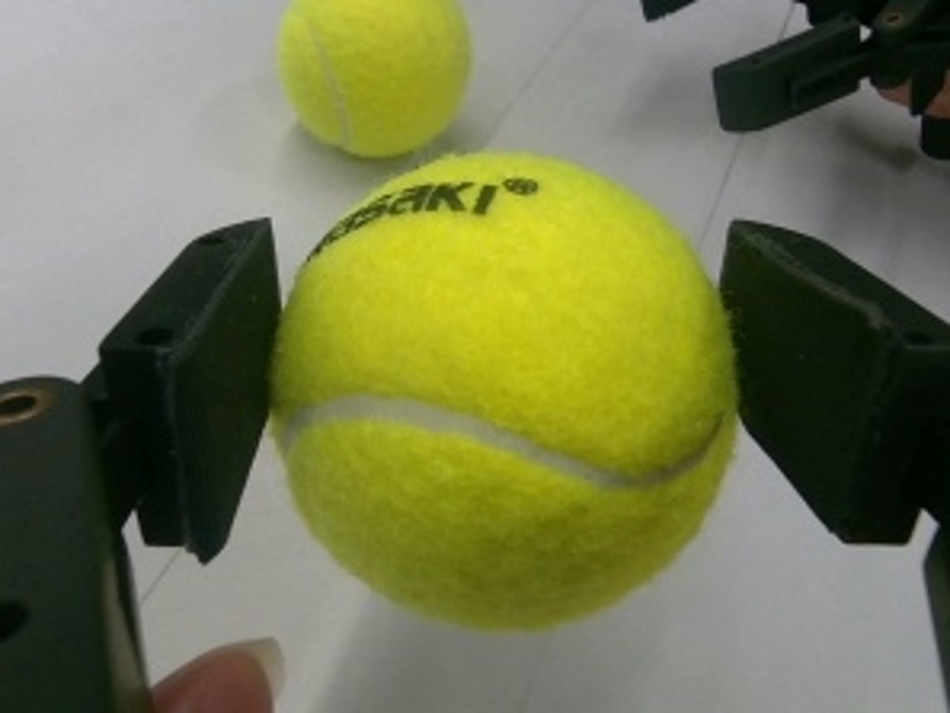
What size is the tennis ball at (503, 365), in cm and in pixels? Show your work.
Real size ≈ 6.3 cm
Endpoints: (503, 155), (503, 628)
Apparent size = 628 − 155 = 473 px
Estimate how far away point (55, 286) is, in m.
0.211
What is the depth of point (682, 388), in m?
0.082
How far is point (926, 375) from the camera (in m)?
0.074
